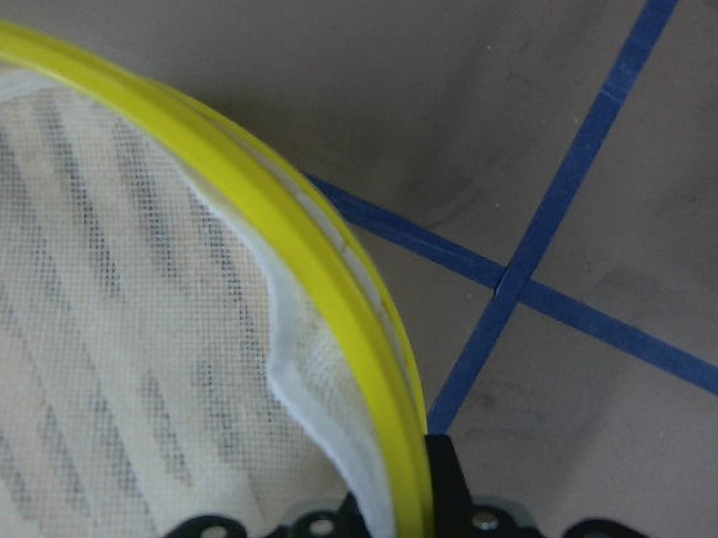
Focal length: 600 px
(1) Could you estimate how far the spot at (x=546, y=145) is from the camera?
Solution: 216 mm
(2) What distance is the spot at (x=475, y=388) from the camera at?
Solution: 237 mm
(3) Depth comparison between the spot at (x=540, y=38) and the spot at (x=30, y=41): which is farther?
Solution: the spot at (x=540, y=38)
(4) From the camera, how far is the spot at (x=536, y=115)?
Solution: 214 mm
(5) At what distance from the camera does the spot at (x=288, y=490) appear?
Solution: 189 mm
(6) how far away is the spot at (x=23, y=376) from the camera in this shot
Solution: 197 mm
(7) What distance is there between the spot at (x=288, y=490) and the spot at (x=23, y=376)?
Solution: 95 mm
